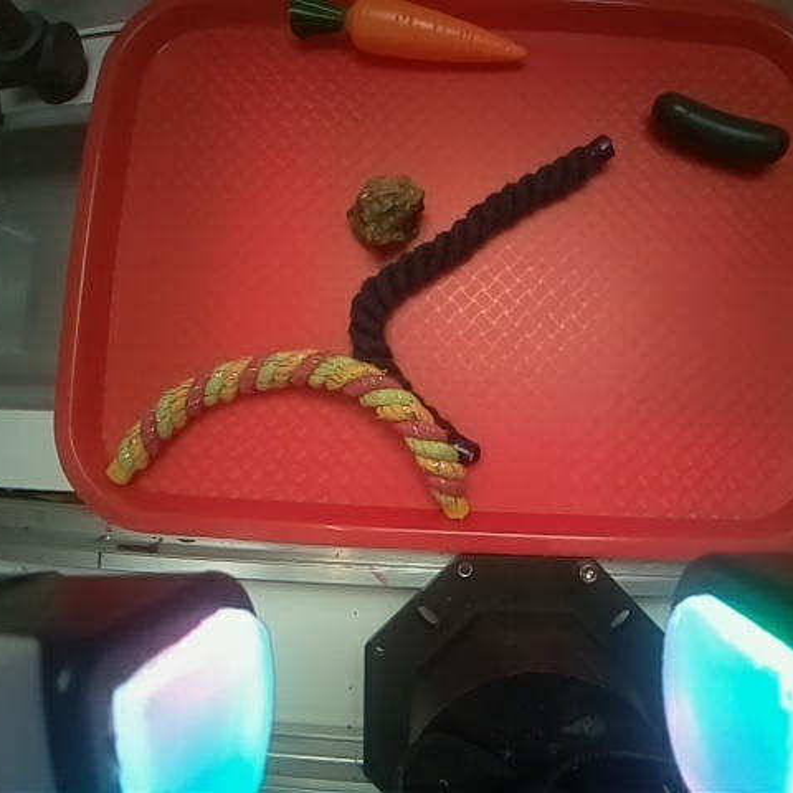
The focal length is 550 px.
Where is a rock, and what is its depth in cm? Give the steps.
Location: (385, 210)
Endpoints: (347, 213), (422, 213)
Size in pixels = 422 - 347 = 75 px
Actual size ~ 3.9 cm
Depth = focal length * actual size / size in pixels = 550 * 3.9 / 75 = 28.6 cm
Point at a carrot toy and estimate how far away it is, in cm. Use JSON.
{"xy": [410, 28], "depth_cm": 27.8}
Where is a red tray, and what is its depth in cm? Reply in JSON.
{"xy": [98, 248], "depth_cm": 29.0}
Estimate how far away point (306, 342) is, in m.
0.288
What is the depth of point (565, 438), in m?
0.277
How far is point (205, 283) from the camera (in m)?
0.293
